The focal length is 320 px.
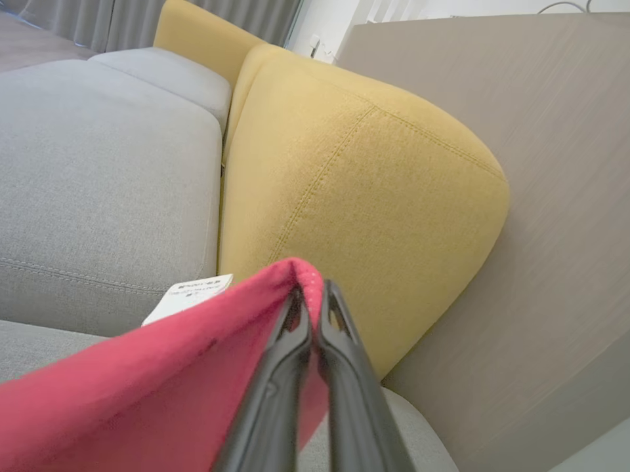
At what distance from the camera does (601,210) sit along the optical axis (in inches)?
14.60

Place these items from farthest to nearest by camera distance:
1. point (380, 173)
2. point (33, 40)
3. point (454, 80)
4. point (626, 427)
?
point (33, 40)
point (454, 80)
point (626, 427)
point (380, 173)

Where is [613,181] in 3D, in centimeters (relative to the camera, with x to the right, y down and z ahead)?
(33.9, -6.2, 37.0)

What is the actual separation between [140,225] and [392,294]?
0.373 meters

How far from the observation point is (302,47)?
2.277 m

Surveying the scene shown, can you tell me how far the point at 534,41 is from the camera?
0.537 metres

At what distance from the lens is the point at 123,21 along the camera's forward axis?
9.228 feet

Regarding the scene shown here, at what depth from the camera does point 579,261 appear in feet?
1.228

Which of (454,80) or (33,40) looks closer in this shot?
(454,80)

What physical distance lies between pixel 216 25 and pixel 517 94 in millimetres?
2275

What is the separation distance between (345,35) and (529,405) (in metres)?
1.564

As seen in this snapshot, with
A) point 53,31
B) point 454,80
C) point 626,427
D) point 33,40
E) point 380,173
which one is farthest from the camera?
point 53,31

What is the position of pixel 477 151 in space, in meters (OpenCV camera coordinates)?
(0.187, -0.097, 0.384)

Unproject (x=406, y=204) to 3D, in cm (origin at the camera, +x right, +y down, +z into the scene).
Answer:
(10.1, -3.5, 36.5)

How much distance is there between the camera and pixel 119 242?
1.410ft

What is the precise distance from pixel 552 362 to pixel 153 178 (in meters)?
0.662

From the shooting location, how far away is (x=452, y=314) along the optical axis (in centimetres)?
50.0

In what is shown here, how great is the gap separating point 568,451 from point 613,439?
0.068 metres

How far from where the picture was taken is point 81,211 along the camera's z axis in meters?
0.434

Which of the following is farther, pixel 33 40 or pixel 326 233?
pixel 33 40

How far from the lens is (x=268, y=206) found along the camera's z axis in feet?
1.414

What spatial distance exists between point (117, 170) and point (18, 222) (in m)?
0.197
